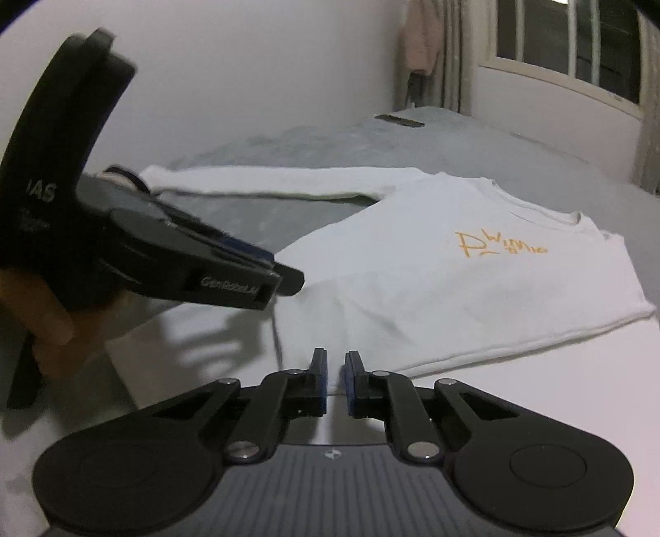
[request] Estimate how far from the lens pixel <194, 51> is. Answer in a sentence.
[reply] From the viewpoint of this photo, pixel <194, 51> is 34.8 in away.
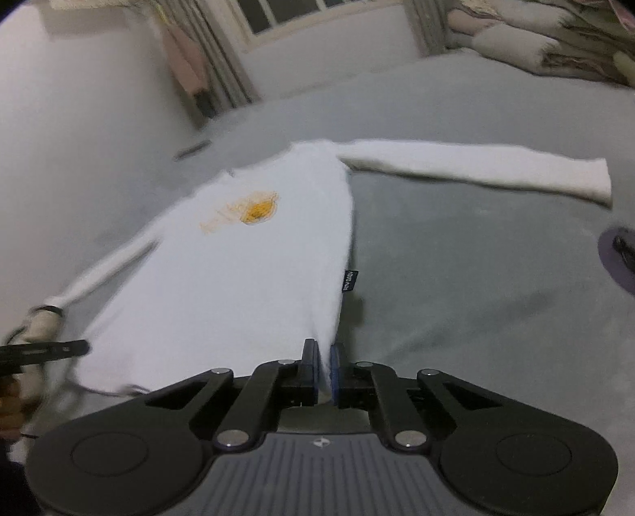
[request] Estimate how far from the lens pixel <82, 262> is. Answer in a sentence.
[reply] From the viewpoint of this photo, pixel <82, 262> is 24.6 in away.
